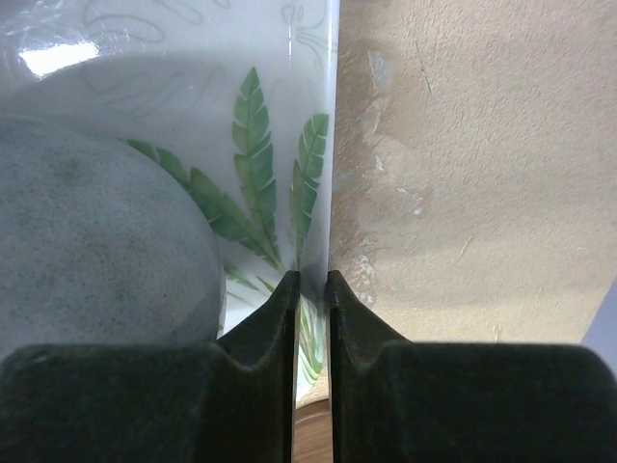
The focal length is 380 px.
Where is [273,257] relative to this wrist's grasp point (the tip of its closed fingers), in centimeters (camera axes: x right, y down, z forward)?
(-1.5, -0.8, -0.1)

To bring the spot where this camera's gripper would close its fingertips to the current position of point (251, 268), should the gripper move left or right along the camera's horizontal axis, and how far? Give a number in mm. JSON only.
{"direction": "left", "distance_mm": 24}

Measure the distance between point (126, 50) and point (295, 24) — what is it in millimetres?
49

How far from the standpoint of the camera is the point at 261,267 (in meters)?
0.152

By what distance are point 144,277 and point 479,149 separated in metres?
0.112

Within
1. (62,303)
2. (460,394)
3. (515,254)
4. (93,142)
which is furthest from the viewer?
(515,254)

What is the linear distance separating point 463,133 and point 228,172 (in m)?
0.079

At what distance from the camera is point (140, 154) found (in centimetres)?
11.7

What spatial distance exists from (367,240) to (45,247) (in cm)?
10.2

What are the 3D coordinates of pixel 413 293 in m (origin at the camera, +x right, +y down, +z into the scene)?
(0.043, 0.025, 0.164)

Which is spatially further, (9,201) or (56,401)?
(9,201)

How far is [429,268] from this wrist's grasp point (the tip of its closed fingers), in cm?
4.9

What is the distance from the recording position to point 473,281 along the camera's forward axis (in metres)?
0.161

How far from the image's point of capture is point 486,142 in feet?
0.412

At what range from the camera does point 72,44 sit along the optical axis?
0.105 metres

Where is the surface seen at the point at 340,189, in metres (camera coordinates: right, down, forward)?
(0.009, -0.017, 0.134)

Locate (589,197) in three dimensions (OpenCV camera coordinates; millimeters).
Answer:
(102, -15, 139)

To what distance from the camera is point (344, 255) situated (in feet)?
0.494

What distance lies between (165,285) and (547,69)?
0.423 ft

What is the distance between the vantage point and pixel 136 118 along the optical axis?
0.117 metres

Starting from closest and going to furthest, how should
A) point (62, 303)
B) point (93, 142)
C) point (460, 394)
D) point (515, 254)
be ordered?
point (460, 394) → point (62, 303) → point (93, 142) → point (515, 254)

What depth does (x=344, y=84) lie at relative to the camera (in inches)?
4.48

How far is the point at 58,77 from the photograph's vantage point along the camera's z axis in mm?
108

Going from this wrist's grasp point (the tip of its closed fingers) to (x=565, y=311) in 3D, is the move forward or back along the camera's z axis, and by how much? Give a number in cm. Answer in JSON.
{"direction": "forward", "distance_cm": 2.4}

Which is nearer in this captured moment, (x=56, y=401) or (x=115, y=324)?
(x=56, y=401)

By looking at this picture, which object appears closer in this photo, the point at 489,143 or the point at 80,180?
the point at 80,180

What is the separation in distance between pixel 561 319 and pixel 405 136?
0.125 meters
